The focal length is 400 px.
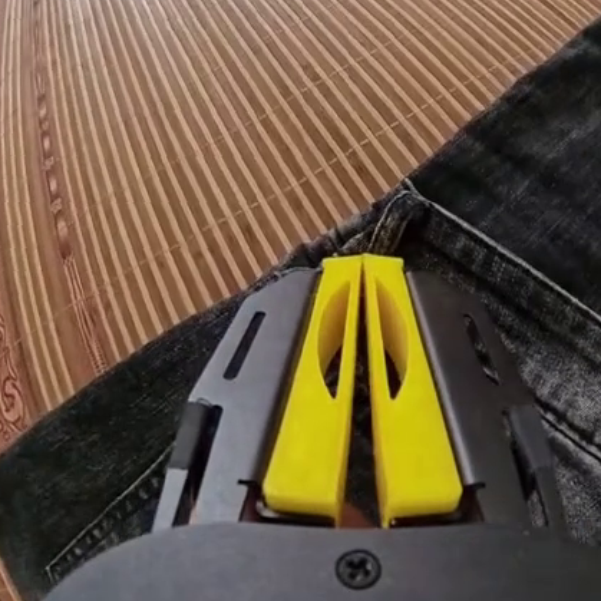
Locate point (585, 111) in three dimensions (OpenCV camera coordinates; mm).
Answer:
(249, -165, 273)

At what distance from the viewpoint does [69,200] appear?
0.40m

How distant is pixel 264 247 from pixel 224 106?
16.9 cm

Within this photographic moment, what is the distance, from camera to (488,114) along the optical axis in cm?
28.7

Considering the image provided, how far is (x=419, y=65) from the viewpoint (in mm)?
332

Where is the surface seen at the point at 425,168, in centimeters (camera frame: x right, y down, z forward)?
(9.6, -10.3, 29.4)

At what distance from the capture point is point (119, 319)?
1.146ft

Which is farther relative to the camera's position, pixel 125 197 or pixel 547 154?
pixel 125 197

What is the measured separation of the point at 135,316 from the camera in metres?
0.35

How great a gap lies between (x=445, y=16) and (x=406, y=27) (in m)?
0.05

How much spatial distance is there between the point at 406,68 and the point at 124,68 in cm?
34.6

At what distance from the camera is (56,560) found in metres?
0.28

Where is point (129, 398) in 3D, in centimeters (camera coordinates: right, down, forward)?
(-12.2, 7.0, 27.5)

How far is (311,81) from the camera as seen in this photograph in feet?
1.18

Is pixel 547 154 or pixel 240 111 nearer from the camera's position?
pixel 547 154

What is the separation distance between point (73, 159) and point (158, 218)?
161mm

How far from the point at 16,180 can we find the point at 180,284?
0.31 m

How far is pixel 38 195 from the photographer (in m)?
0.42

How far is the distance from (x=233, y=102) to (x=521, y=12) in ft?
1.07

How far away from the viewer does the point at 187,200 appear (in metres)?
0.36
